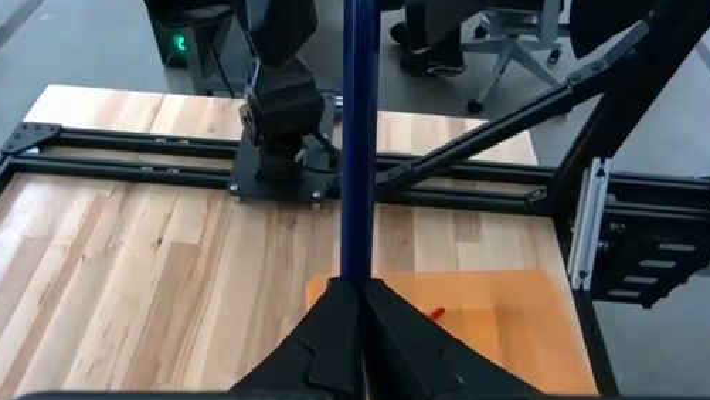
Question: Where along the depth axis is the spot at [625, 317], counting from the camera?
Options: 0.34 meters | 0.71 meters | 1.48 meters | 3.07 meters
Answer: 1.48 meters

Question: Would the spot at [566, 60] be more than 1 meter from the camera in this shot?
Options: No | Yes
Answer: Yes

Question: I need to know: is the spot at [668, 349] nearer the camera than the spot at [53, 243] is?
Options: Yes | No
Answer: No

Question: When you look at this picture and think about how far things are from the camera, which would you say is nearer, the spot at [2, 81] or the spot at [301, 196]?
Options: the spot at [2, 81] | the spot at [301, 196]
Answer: the spot at [301, 196]

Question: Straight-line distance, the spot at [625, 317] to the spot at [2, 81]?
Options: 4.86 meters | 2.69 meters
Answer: 2.69 meters

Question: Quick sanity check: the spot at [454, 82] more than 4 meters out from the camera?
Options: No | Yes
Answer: No

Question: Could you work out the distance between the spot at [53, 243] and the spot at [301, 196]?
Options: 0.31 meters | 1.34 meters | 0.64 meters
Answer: 0.31 meters

